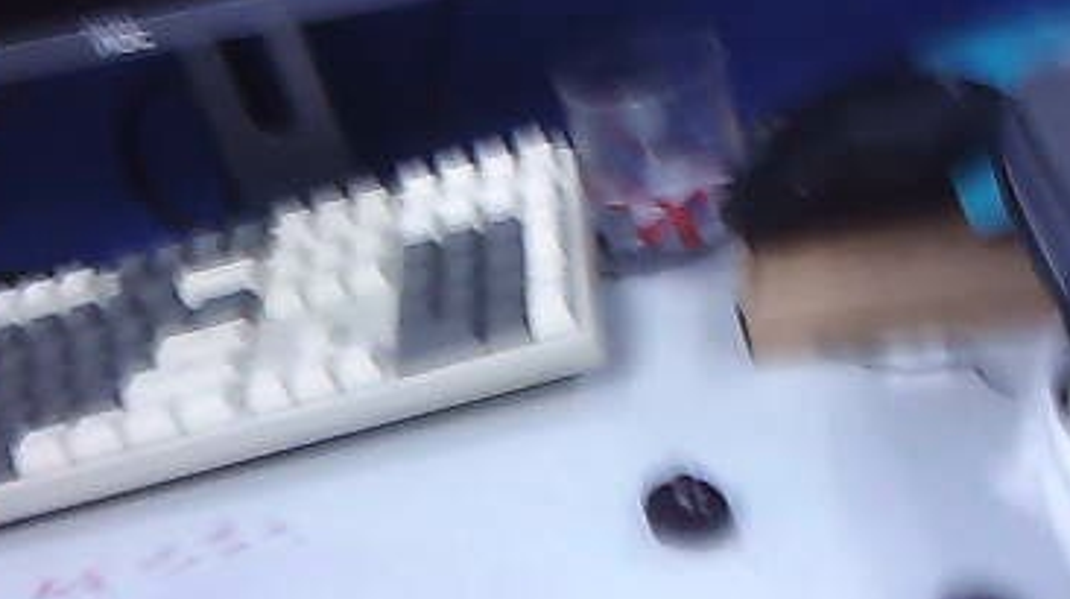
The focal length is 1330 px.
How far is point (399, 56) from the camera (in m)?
0.676
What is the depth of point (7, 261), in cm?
77.7
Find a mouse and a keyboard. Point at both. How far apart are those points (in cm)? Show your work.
Mouse: pixel (869, 153), depth: about 51.8 cm
Keyboard: pixel (363, 308), depth: about 57.2 cm
Difference in the image plane: about 21.7 cm
Depth difference = 57.2 - 51.8 = 5.4 cm
Total distance = sqrt(difference in the image plane^2 + depth difference^2) = sqrt(21.7^2 + 5.4^2) = 22.4 cm
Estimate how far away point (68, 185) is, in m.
0.748
